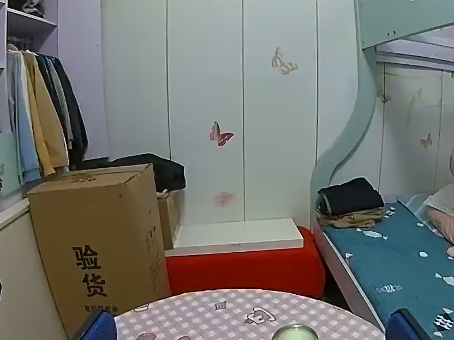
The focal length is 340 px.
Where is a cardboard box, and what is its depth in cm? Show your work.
Pixel: (171, 199)
Opposite edges: (170, 190), (172, 248)
Span in pixels = sqrt((172 - 170)**2 + (248 - 190)**2) = 58 px
True span ~ 28.6 cm
Depth = focal length * true span / span in pixels = 340 * 28.6 / 58 = 167.7 cm
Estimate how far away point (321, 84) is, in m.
1.698
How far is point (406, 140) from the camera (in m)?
1.817
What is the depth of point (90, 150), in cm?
164.8
